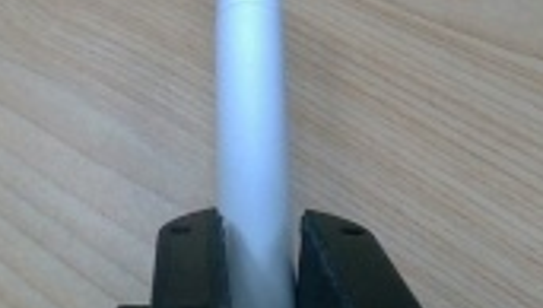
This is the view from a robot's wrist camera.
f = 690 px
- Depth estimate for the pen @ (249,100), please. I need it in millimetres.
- 129 mm
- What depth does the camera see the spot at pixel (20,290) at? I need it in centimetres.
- 14 cm
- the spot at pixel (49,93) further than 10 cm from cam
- yes
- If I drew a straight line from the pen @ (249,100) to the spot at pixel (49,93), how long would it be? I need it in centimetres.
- 6 cm
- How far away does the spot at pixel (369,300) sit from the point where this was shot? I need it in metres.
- 0.08 m
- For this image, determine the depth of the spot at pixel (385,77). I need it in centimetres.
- 18 cm
